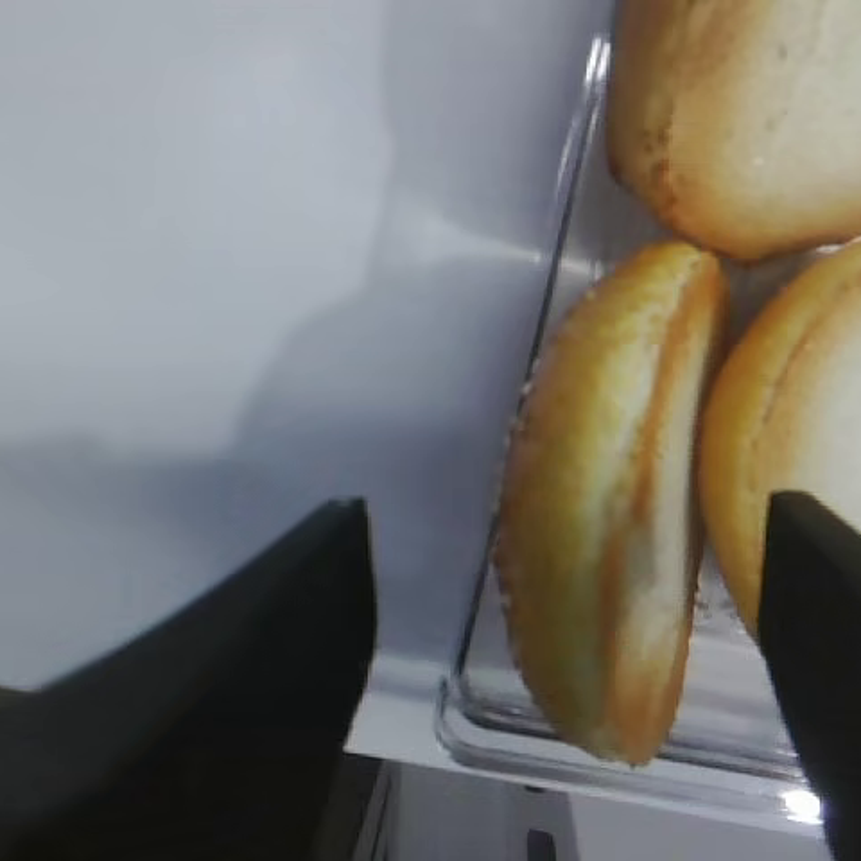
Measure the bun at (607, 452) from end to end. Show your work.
Real span ≈ 7.9 cm
Endpoints: (575, 742), (629, 263)
Span in pixels = √((629 − 575)² + (742 − 263)²) = 482 px
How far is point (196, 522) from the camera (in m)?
0.210
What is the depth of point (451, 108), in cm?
20.2
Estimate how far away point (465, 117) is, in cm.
20.3
